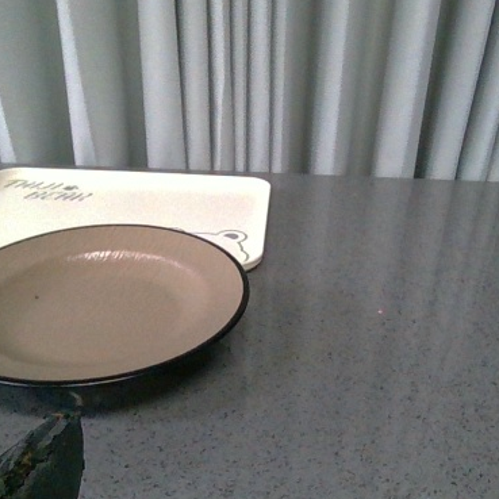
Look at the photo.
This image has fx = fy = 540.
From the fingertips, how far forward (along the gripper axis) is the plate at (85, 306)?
28.7 cm

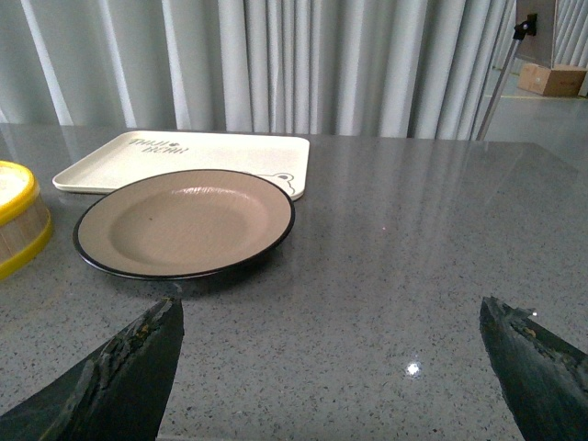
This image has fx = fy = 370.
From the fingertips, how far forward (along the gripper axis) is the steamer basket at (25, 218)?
25.3 cm

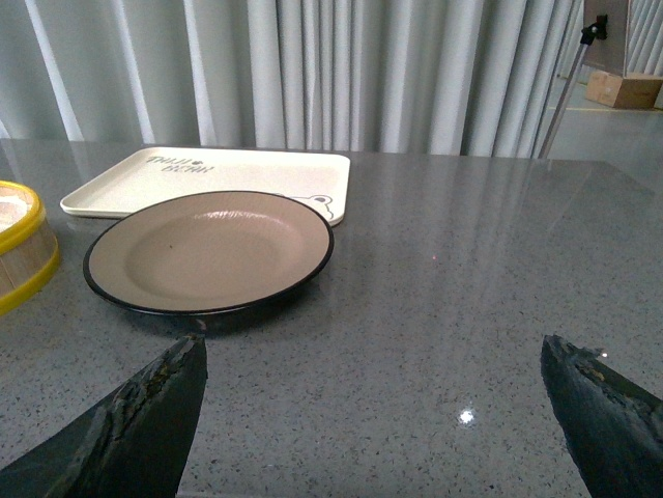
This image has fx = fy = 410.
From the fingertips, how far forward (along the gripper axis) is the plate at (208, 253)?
28.7 cm

